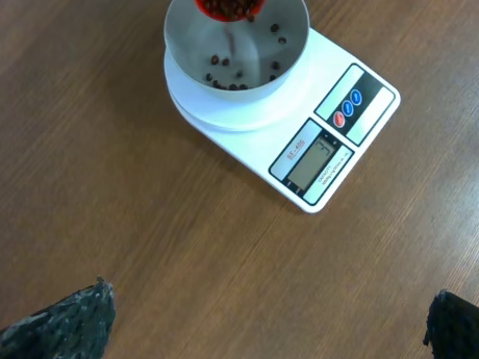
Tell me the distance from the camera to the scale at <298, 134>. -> 324 millimetres
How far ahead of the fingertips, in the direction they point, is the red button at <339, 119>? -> 254 millimetres
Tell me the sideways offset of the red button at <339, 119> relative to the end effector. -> right 62 millimetres
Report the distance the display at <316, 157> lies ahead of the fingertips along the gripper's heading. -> 232 millimetres
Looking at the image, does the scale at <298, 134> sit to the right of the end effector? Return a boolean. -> true
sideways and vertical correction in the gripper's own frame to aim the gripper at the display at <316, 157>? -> right 38 millimetres; down 44 millimetres
